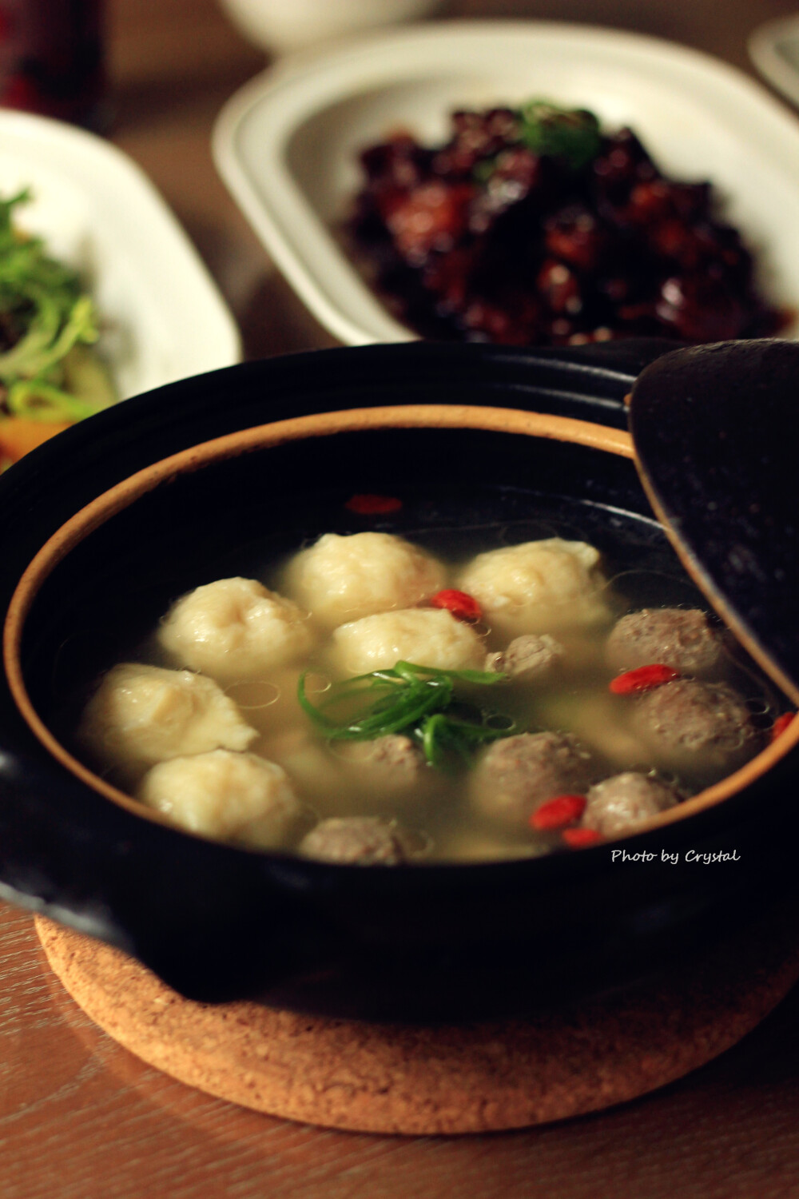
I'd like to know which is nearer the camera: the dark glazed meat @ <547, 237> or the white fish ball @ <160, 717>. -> Pretty sure it's the white fish ball.
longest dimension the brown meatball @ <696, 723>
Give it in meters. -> Looks like 0.032 meters.
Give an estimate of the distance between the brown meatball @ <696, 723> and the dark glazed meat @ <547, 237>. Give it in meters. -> Roughly 0.326 meters.
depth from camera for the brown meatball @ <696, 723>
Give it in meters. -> Around 0.415 meters.
